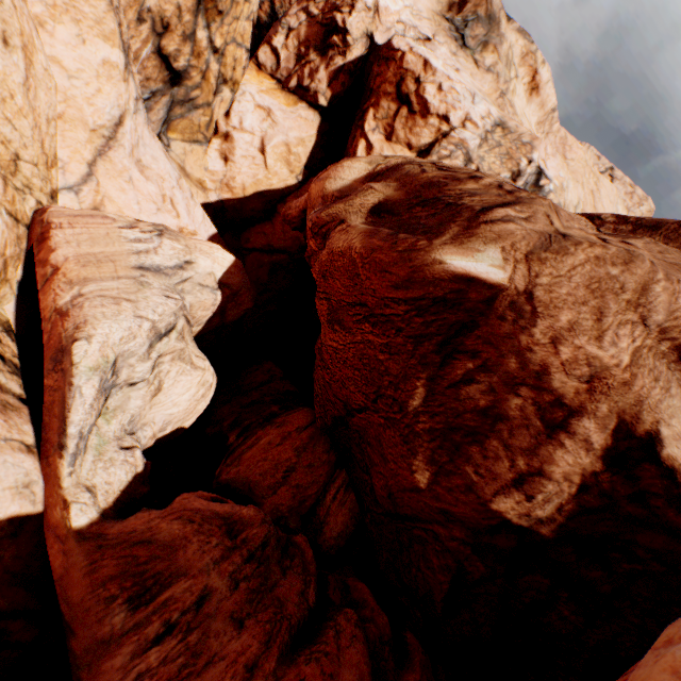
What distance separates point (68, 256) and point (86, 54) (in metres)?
8.14

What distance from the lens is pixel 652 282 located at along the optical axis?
8.17m

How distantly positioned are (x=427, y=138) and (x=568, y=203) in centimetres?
1281

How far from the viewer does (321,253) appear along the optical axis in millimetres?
12078

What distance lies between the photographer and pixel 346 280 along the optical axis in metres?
10.8

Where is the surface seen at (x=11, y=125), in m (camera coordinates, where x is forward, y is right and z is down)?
(9.34, -9.04, -5.91)

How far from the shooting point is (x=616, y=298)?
26.2 feet

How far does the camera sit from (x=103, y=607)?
18.6 ft

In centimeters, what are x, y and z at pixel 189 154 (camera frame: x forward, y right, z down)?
(2362, -1045, -1288)

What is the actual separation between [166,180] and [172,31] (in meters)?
8.83

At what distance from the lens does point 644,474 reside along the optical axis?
752 cm

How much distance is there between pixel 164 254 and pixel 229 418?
843cm

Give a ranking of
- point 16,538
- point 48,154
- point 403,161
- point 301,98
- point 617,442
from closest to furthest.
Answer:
point 16,538 < point 617,442 < point 48,154 < point 403,161 < point 301,98

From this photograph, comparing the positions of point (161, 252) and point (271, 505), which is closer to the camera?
point (161, 252)

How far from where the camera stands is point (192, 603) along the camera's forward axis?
234 inches

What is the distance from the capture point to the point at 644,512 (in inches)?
304

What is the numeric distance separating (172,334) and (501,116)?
2835 centimetres

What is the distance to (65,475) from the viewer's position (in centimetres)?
677

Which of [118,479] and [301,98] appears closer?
[118,479]

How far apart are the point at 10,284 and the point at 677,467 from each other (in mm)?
17098

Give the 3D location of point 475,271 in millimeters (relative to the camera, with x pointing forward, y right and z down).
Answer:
(8234, 3255, -1660)

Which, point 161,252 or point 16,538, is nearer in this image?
point 16,538

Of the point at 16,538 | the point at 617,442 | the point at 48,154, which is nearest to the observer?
the point at 16,538
